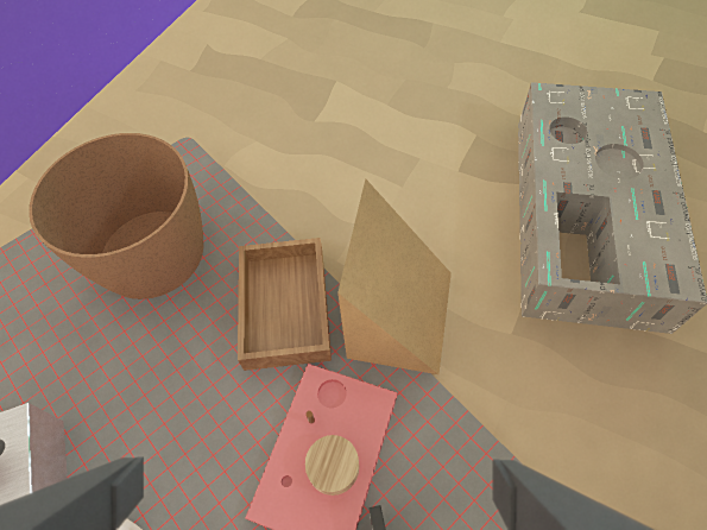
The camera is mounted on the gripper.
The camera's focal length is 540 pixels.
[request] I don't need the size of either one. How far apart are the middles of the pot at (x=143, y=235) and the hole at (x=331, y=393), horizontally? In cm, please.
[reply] Around 20.1 centimeters
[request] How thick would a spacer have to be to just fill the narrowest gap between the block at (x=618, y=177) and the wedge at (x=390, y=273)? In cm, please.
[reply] Around 5.6 centimeters
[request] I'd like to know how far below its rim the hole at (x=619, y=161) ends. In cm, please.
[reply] Around 0.6 centimeters
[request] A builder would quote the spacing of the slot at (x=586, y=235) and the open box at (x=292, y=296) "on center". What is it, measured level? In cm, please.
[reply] Around 22.9 centimeters
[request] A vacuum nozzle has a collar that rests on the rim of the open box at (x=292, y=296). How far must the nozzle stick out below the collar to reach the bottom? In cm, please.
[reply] Around 1.8 centimeters
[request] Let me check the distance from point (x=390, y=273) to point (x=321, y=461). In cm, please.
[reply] Around 12.9 centimeters
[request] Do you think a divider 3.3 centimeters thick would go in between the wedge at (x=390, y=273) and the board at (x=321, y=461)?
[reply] No
